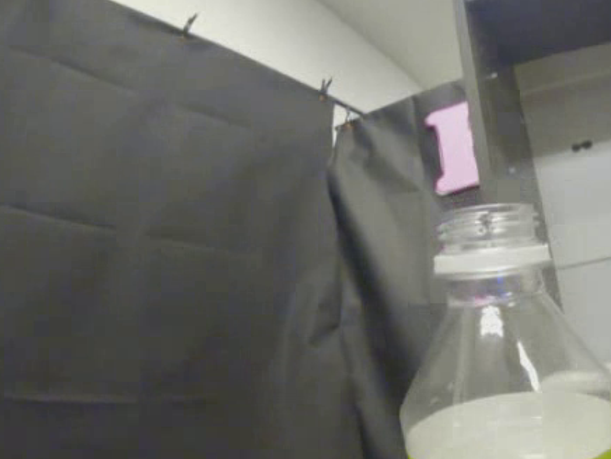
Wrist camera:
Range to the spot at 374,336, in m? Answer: Somewhere near 1.202 m.
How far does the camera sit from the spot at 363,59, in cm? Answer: About 258.2 cm from the camera.
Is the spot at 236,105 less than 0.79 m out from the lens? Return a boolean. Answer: False
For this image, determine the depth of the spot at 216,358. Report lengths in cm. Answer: About 105.6 cm from the camera.
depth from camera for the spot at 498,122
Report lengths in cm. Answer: Roughly 54.6 cm from the viewpoint.
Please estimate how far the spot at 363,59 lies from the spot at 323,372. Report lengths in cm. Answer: Close to 214.4 cm.
